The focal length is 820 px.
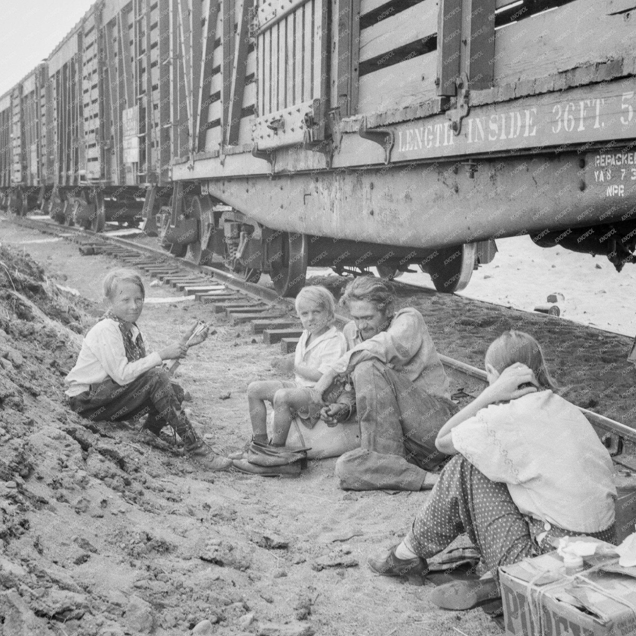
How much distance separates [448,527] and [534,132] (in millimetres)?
2002

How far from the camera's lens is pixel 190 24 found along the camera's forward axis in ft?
34.9

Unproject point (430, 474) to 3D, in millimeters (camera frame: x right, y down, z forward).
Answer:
(536, 747, 3875)

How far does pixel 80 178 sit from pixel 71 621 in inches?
678

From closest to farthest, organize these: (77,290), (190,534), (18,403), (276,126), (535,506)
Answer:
(535,506) → (190,534) → (18,403) → (276,126) → (77,290)

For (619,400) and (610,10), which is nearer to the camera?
(610,10)

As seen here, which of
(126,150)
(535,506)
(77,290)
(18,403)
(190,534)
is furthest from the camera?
(126,150)

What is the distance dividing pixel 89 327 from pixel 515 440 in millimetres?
5372

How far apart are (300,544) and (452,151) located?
2.34m

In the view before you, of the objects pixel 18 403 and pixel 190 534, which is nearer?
pixel 190 534

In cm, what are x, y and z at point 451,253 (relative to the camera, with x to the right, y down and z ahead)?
(150, -72, 920)

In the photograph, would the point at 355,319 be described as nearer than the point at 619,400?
Yes

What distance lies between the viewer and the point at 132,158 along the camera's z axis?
13.8 metres

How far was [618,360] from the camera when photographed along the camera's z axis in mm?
6103

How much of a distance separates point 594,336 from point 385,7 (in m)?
3.34

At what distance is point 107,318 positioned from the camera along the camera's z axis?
4219 mm

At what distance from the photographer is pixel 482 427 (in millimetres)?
2506

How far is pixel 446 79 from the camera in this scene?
4.51 meters

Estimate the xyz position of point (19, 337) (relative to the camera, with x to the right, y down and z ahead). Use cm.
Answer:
(-183, 12, 505)

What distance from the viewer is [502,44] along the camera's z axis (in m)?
4.33

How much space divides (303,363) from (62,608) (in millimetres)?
2263

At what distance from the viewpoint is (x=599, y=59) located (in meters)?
3.59

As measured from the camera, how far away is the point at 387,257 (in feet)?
29.6
